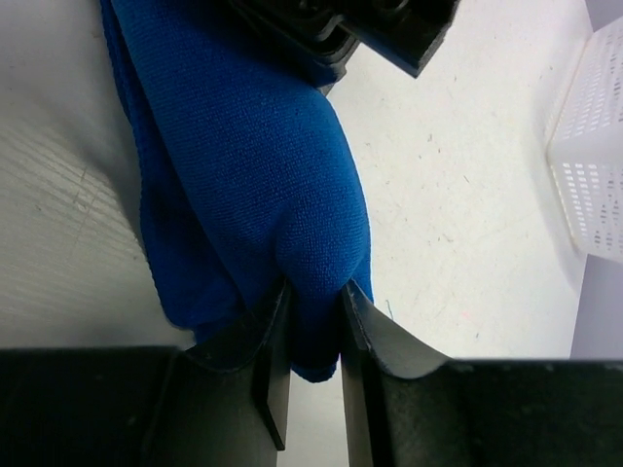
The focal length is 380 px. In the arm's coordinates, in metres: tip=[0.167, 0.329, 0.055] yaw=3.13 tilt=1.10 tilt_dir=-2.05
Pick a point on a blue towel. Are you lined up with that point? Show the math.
Blue towel: at (251, 195)
Where the gripper would land, going straight down: (252, 279)
Error right in the picture ≈ -0.033 m
Error up in the picture ≈ 0.031 m
Picture right, in the arm's axes = (cos(yaw), sin(yaw)) = (cos(3.13), sin(3.13)) = (-1.000, 0.012)
Picture up, in the arm's axes = (-sin(yaw), cos(yaw)) = (-0.012, -1.000)
Move = error right × picture right + error up × picture up = -0.033 × (-1.000, 0.012) + 0.031 × (-0.012, -1.000) = (0.033, -0.031) m
Goal = tip + move = (0.167, 0.329) + (0.033, -0.031) = (0.200, 0.298) m
Length of the move = √(0.033² + (-0.031)²) = 0.045 m
Lined up (within 0.02 m)? 0.045 ≥ 0.02, so no
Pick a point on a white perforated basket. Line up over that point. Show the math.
White perforated basket: at (587, 141)
Where the gripper would land, going straight down: (252, 279)
Error right in the picture ≈ 0.388 m
Error up in the picture ≈ 0.137 m
Picture right, in the arm's axes = (cos(yaw), sin(yaw)) = (cos(3.13), sin(3.13)) = (-1.000, 0.012)
Picture up, in the arm's axes = (-sin(yaw), cos(yaw)) = (-0.012, -1.000)
Move = error right × picture right + error up × picture up = 0.388 × (-1.000, 0.012) + 0.137 × (-0.012, -1.000) = (-0.390, -0.132) m
Goal = tip + move = (0.167, 0.329) + (-0.390, -0.132) = (-0.223, 0.197) m
Length of the move = √((-0.390)² + (-0.132)²) = 0.412 m
Lined up already (within 0.02 m)? 0.412 ≥ 0.02, so no
